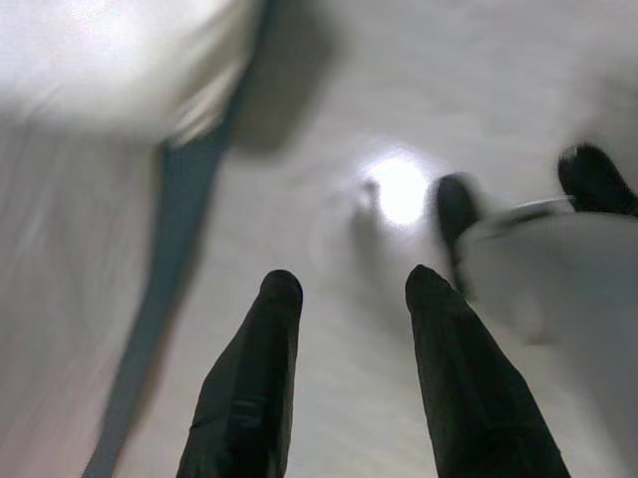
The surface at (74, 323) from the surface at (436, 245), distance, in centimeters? 46.2 centimeters
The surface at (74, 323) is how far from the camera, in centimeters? 35.5 centimeters
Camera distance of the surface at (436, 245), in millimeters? 601 millimeters
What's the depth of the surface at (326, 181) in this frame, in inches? 24.3 inches
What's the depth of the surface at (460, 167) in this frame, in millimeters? 596 millimeters
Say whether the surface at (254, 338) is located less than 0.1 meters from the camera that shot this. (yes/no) Yes
